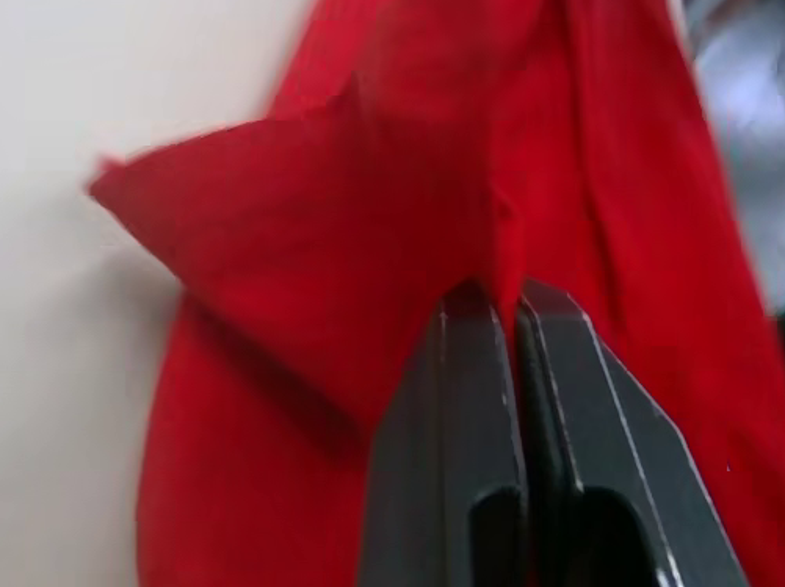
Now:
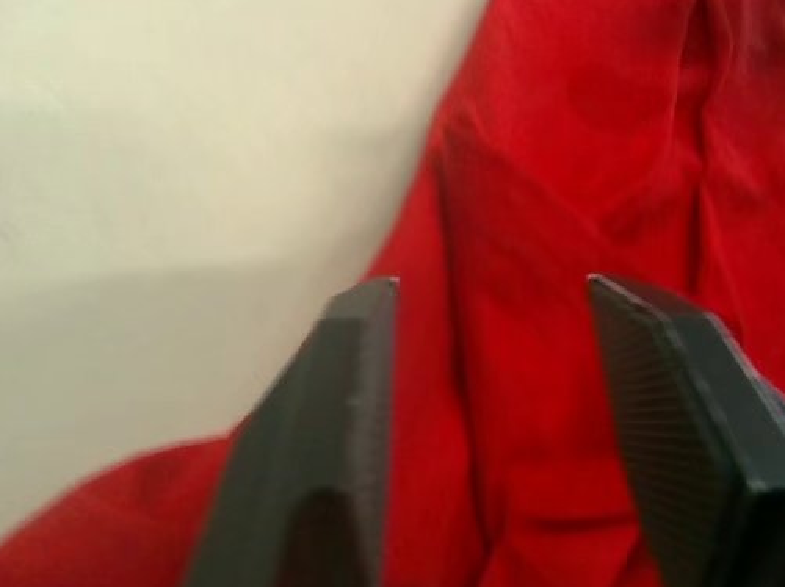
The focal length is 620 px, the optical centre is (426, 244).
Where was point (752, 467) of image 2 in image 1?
on the gripper
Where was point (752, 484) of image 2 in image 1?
on the gripper
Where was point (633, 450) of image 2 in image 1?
on the gripper
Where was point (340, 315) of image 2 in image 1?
on the gripper
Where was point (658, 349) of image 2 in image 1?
on the gripper
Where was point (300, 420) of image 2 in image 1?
on the gripper
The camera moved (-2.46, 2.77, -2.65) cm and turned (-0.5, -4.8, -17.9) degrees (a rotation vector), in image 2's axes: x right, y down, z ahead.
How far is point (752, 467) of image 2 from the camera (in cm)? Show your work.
In image 1: it moves with the camera, so can't triangulate
Estimated depth ≈ 5.8 cm
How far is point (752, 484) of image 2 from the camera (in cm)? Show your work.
In image 1: it moves with the camera, so can't triangulate
Estimated depth ≈ 5.7 cm
